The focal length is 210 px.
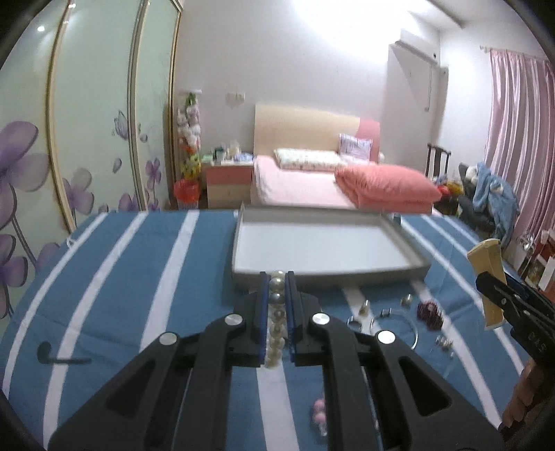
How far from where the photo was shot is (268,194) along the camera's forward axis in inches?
54.26

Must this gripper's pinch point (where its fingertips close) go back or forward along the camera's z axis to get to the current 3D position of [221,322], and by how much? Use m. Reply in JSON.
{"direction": "back", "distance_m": 0.060}

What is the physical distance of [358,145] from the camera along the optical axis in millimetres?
2127

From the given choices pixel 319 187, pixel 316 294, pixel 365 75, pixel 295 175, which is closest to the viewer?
pixel 316 294

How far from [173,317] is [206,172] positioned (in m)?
1.862

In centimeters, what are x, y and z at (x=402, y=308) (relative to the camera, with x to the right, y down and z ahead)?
(18.4, 12.0, 25.7)

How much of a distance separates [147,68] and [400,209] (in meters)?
2.154

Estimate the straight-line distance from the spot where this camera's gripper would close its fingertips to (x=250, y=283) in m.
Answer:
0.151

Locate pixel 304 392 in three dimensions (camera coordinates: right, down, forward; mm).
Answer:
(27, 163, 162)

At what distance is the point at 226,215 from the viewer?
0.455 m

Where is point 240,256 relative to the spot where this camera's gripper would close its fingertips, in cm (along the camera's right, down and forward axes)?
(-5.9, 1.4, 20.7)

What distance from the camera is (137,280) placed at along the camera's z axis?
0.265 m

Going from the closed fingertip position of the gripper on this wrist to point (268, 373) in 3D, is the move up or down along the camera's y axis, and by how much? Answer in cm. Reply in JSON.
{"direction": "down", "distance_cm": 11.5}

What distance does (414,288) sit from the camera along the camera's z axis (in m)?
0.293

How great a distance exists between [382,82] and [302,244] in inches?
105.52

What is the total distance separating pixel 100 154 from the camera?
814 millimetres

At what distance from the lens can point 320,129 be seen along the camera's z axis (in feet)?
6.878

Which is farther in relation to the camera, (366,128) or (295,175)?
(366,128)

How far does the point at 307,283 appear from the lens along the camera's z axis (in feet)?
0.913

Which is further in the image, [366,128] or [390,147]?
[390,147]

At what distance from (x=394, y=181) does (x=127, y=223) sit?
1.413 meters

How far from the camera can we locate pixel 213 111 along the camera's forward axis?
1.909 m

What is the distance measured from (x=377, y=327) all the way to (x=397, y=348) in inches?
8.66

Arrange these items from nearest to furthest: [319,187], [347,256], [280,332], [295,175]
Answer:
[280,332] < [347,256] < [319,187] < [295,175]

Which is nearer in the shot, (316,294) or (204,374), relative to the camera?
(204,374)

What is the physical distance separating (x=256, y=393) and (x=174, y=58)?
252.7cm

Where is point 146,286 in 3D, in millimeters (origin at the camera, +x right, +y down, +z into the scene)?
(-190, 87, 259)
